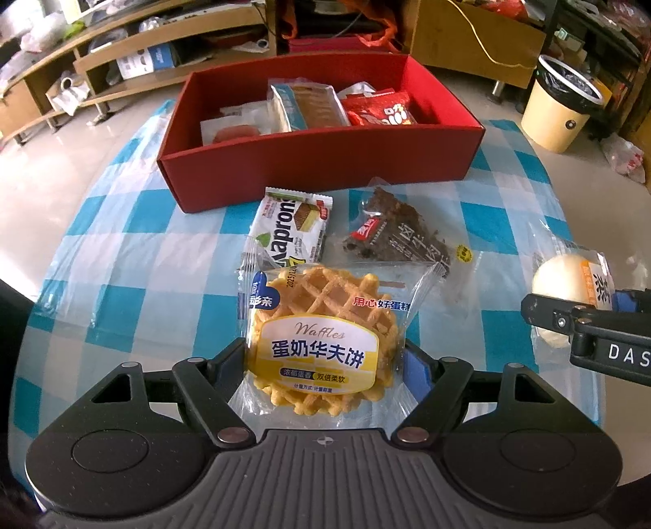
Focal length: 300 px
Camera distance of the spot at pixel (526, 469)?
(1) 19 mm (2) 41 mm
(2)
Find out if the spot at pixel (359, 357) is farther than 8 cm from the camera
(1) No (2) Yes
(2)
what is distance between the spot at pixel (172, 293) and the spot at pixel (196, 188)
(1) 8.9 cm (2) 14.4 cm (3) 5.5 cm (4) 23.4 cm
(1)
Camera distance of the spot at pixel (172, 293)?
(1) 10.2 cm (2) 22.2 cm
(2)
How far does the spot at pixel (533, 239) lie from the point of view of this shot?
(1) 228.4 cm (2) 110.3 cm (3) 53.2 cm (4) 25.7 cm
(4)
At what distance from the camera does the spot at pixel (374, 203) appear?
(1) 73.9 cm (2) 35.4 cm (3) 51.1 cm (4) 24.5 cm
(4)
